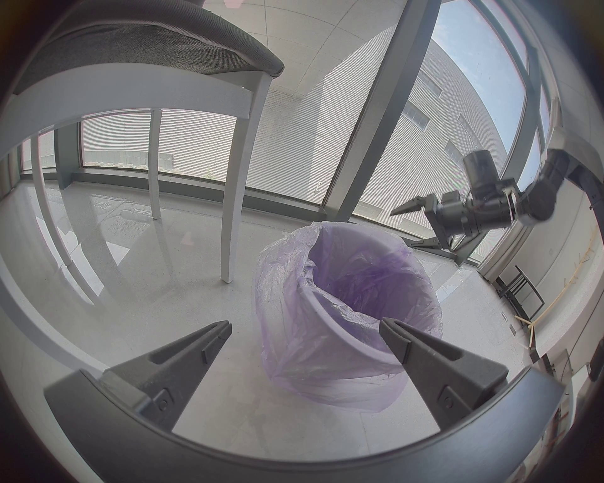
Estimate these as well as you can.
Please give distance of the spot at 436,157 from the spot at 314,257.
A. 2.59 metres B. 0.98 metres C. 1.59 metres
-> B
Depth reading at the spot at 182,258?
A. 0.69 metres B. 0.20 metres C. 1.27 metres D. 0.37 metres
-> D
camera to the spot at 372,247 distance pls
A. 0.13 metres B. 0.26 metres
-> B
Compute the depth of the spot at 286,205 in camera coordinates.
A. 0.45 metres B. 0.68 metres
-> B
